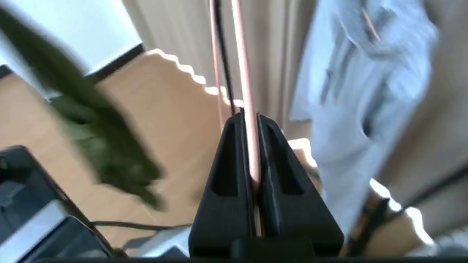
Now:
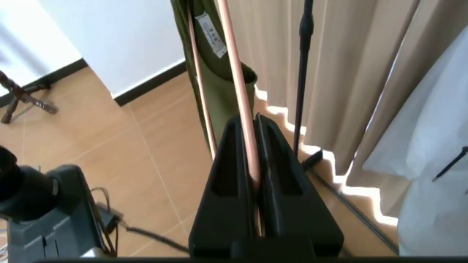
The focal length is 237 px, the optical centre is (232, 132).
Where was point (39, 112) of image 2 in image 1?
out of view
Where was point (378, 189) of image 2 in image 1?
[307, 139]
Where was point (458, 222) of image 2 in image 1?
[336, 127]
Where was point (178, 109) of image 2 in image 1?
[120, 103]
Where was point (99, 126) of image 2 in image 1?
[36, 134]
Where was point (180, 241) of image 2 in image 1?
[144, 222]
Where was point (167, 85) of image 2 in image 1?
[105, 81]
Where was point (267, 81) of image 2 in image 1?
[201, 61]
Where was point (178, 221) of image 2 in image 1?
[139, 204]
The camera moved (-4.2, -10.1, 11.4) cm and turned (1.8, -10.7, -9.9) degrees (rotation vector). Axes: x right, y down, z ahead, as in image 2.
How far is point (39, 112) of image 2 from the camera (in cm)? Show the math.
In image 1: out of view, so can't triangulate
Depth ~ 207.8 cm
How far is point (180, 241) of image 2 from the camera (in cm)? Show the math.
In image 1: (144, 222)
Lens distortion: small
Corrected for the turn = (144, 222) rotated by (-1.8, 10.7, 9.9) degrees = (177, 213)
Shift in y = 213 - 241 = -28 px
Pixels from centre = 213 - 132 = 81 px
Depth = (focal length * move down - pixels from centre * move ahead) / shift = (237 * (-10.1) - 81 * 11.4) / (-28) = (-2393.7 - 923.4) / (-28) = -3317.1 / (-28) = 118.5 cm
